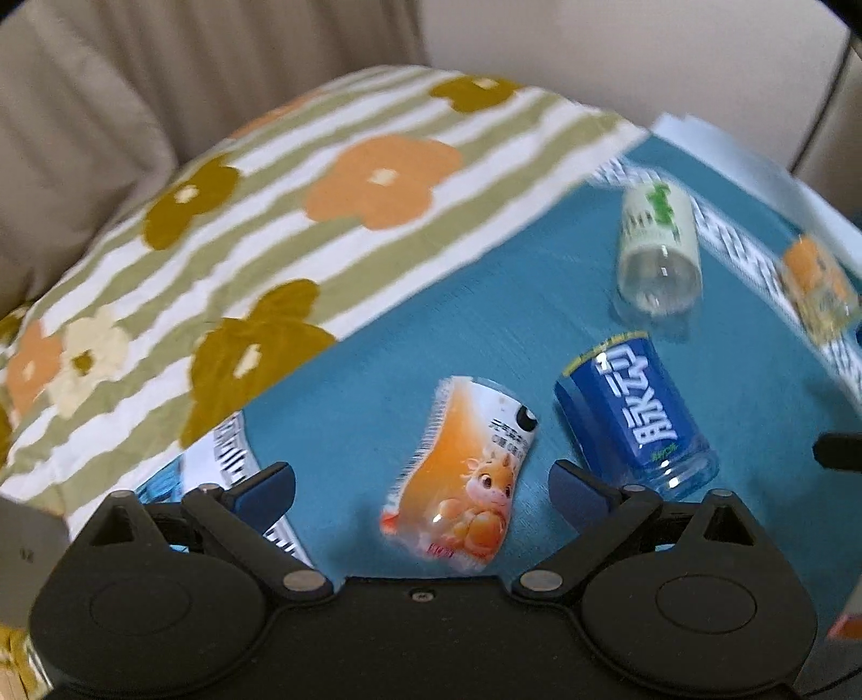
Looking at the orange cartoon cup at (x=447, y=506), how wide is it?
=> Roughly 5.0 cm.
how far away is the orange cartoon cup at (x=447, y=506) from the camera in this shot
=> Roughly 16.3 cm.
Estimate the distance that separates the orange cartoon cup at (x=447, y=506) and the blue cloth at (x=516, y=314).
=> Roughly 15.5 cm.
